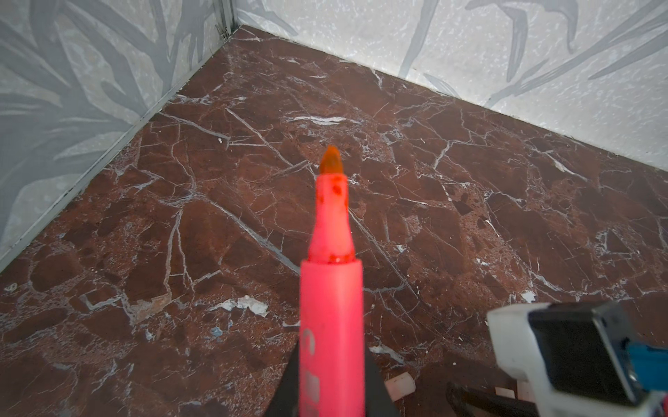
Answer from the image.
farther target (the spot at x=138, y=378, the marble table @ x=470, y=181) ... the marble table @ x=470, y=181
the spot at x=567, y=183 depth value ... 0.426 metres
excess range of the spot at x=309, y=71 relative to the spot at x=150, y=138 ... 0.136 metres
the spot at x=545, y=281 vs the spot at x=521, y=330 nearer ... the spot at x=521, y=330
